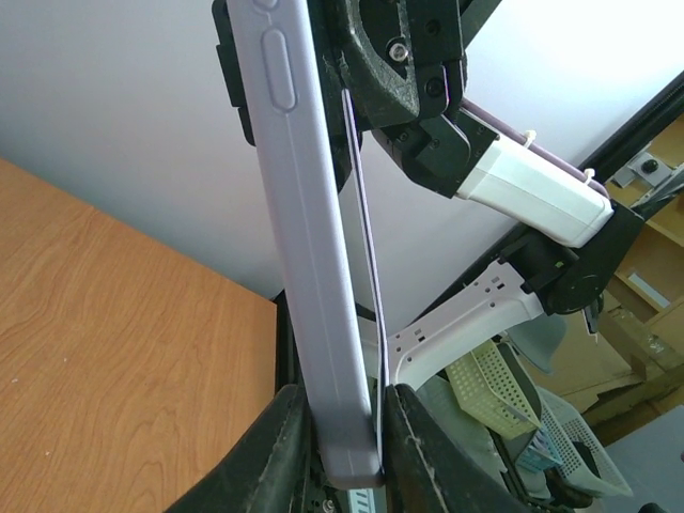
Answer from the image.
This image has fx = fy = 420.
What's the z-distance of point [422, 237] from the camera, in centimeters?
77.6

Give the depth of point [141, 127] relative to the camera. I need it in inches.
24.3

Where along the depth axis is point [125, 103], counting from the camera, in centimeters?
59.7

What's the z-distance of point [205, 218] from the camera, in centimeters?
70.7

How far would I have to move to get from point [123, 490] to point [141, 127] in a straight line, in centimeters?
48.2

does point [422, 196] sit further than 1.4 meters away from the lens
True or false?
False

